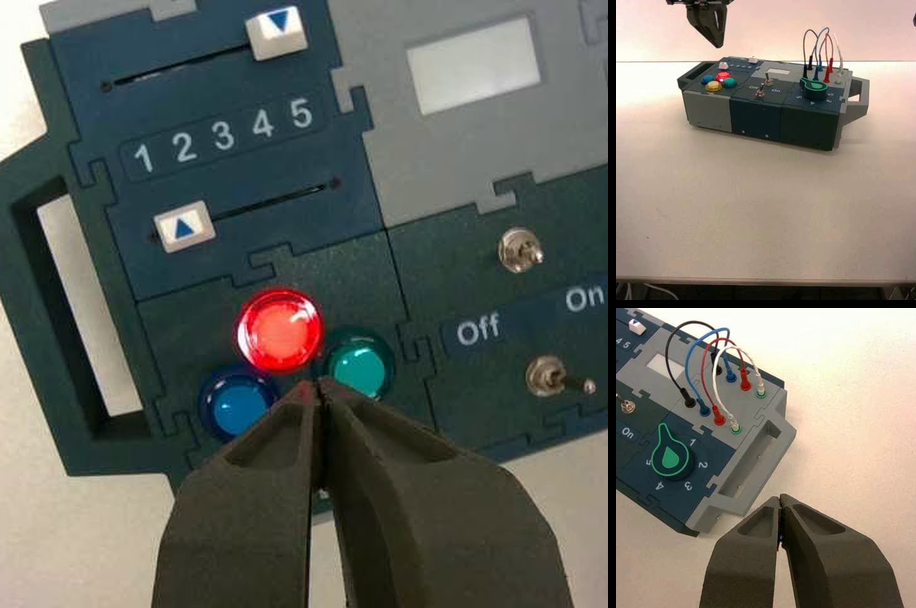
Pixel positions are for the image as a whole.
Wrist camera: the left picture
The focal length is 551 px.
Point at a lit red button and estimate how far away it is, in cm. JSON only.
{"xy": [279, 330], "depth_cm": 20.6}
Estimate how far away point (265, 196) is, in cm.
20.5
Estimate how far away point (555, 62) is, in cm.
20.9
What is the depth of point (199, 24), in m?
0.195
